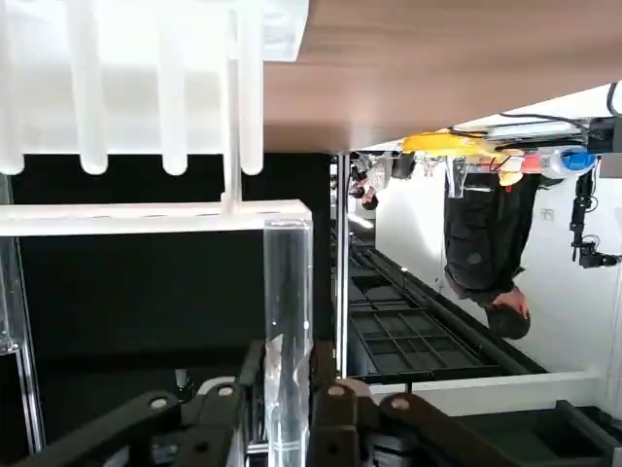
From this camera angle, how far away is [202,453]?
77 millimetres

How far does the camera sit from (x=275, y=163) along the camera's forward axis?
1.367 meters

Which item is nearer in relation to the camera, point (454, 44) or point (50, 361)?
point (454, 44)

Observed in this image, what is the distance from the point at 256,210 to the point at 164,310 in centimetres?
137.0

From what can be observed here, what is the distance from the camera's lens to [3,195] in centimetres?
123.5

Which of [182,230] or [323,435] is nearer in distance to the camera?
[323,435]

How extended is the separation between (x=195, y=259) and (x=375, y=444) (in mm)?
1352

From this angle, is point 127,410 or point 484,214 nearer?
point 127,410

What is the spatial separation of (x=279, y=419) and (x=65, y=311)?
4.859 feet

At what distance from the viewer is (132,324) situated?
137.9 cm

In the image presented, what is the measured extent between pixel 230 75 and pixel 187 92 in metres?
0.025

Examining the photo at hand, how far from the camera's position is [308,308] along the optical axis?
139mm

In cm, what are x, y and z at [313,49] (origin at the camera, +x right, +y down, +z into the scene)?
(0.0, -11.2, 22.2)

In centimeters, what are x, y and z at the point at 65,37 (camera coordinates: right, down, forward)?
(-10.4, -8.5, 15.8)

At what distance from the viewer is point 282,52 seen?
0.197m

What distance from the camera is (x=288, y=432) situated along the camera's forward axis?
143 millimetres

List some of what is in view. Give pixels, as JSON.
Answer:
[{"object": "clear test tube", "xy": [288, 321]}]

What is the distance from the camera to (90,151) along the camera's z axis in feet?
0.435
